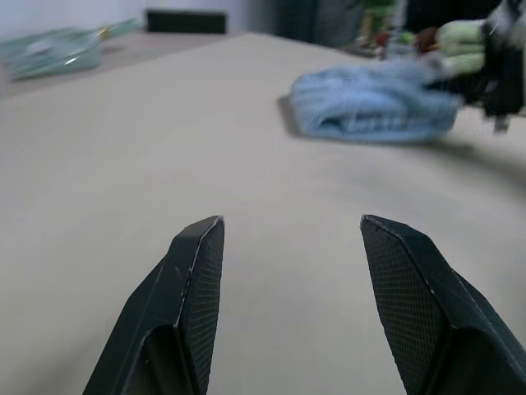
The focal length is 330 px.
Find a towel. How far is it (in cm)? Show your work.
Position in the image: (380, 102)
Endpoints: (292, 106), (459, 98)
Apparent size = sqrt((459 - 292)^2 + (106 - 98)^2) = 167 px
True size: about 17.1 cm
Distance = focal length * true size / apparent size = 330 * 17.1 / 167 = 33.8 cm
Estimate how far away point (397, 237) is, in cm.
7.8
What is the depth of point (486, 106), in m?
0.297
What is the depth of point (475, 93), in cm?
30.5
